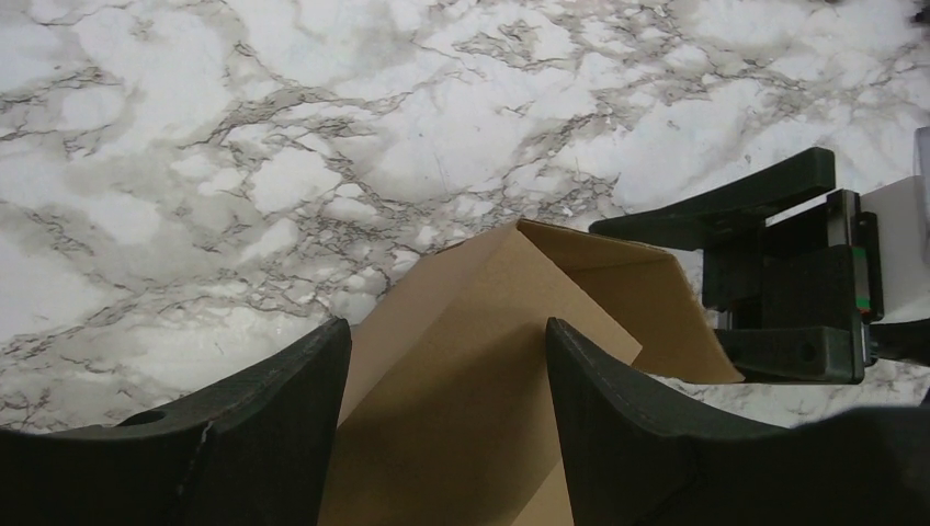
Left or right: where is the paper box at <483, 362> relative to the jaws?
right
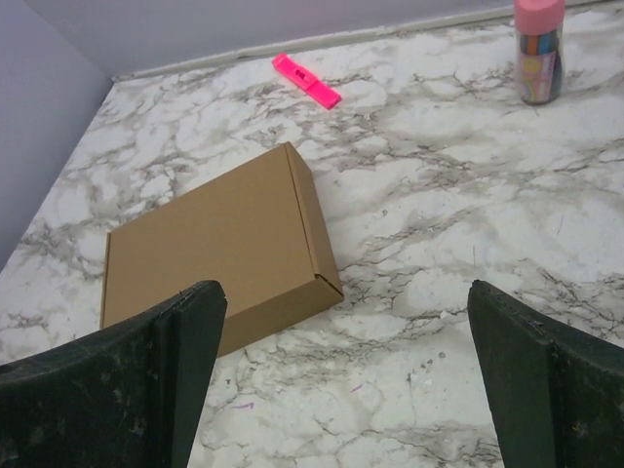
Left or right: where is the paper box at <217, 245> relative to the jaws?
left
